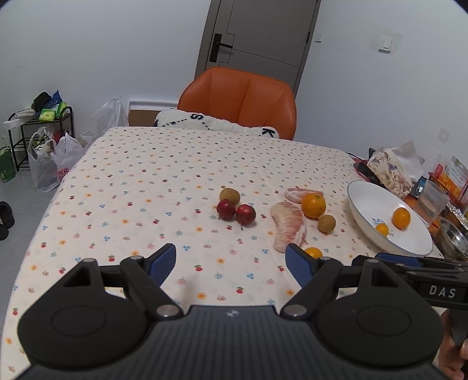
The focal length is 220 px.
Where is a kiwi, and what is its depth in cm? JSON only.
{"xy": [230, 195], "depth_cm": 28.7}
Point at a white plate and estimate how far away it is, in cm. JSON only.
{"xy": [360, 201], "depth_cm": 36.8}
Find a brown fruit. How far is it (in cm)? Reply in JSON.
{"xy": [326, 223], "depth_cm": 28.4}
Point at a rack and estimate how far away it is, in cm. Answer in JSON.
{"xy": [71, 118], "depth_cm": 134.0}
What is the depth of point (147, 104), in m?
1.51
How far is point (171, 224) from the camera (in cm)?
24.8
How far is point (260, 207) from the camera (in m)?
0.31
